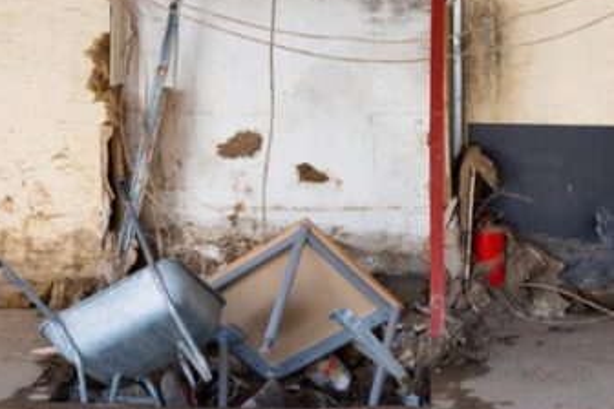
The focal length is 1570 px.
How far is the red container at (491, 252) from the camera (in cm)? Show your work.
Edges: (491, 225), (491, 286)
Real size ≈ 36.5 cm
Size in the image = 286 - 225 = 61 px
Depth = focal length * real size / size in the image = 1570 * 36.5 / 61 = 939.4 cm
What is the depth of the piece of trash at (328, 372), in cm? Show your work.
Edges: (306, 375), (351, 375)
Real size ≈ 24.6 cm
Size in the image = 351 - 306 = 45 px
Depth = focal length * real size / size in the image = 1570 * 24.6 / 45 = 858.3 cm
